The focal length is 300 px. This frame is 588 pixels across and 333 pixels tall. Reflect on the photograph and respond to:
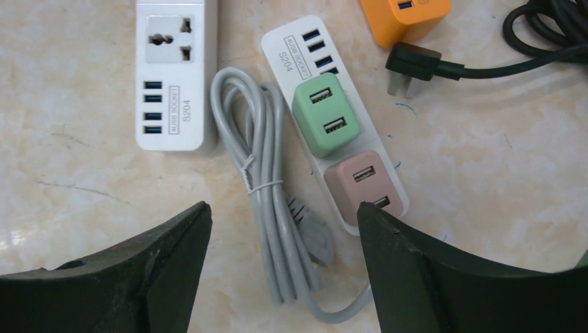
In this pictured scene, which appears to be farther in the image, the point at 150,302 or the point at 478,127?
the point at 478,127

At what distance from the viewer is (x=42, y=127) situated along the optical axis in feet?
0.782

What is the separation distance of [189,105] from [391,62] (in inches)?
5.81

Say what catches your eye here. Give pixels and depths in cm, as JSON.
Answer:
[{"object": "green square plug", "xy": [324, 114], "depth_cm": 16.3}, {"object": "small white socket strip", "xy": [295, 52], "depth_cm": 21.3}, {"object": "pink square plug", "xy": [360, 184], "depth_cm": 16.1}]

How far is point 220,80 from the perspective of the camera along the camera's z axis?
0.208 meters

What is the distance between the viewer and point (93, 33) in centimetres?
24.4

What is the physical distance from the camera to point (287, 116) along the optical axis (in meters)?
0.240

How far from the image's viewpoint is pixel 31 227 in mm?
232

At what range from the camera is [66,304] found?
54 mm

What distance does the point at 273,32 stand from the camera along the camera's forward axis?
0.214 metres

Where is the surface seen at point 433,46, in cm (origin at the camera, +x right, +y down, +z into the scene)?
(11.5, -10.1, 24.6)

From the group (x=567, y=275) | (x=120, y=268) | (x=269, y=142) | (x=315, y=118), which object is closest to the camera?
(x=567, y=275)

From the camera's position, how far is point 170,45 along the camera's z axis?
0.679 feet

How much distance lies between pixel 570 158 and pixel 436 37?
0.146 metres

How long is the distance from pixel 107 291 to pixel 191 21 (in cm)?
19.4

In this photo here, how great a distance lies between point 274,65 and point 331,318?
0.583 feet

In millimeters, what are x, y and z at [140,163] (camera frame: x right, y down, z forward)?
(-122, -4, 237)

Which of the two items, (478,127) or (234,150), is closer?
(234,150)
